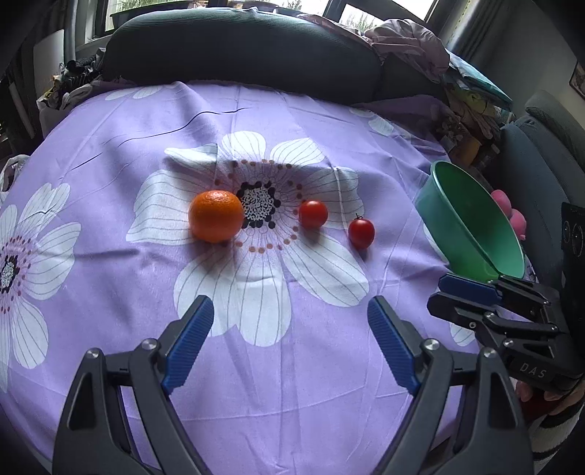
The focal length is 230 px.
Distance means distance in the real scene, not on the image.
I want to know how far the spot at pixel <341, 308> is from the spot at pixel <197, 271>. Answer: I get 119 mm.
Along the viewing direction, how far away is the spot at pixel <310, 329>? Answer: 158 mm from the camera.
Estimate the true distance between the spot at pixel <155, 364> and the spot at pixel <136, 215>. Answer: roughly 137 mm
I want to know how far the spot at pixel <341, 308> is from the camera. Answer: That's 179 mm.
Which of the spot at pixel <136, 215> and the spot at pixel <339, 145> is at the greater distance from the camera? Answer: My answer is the spot at pixel <339, 145>.
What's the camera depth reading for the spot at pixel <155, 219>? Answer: I'd estimate 149 mm.
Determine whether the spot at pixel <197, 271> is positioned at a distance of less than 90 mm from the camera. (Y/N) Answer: N
